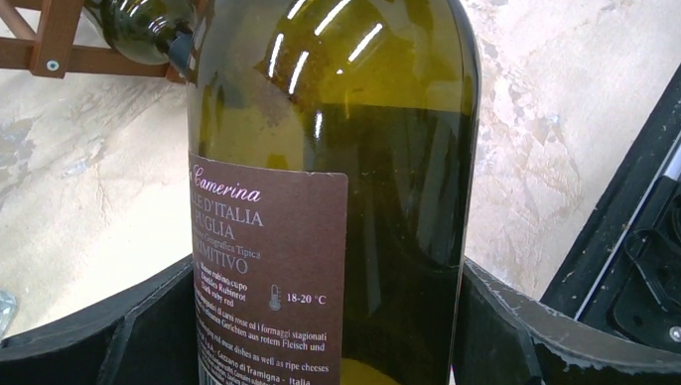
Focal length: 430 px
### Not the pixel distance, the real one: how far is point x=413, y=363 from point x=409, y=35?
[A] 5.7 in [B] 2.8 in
[B]

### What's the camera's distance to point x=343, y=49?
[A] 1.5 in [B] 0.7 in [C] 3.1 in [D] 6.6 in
[C]

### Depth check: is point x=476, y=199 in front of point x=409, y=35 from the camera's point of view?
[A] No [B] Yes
[A]

